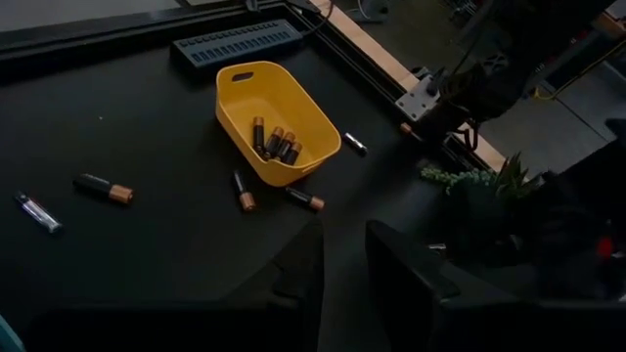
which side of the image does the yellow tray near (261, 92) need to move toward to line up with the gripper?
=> right
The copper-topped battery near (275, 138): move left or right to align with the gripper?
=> right
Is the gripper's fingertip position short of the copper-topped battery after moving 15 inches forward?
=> no
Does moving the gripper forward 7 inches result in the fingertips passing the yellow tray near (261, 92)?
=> no
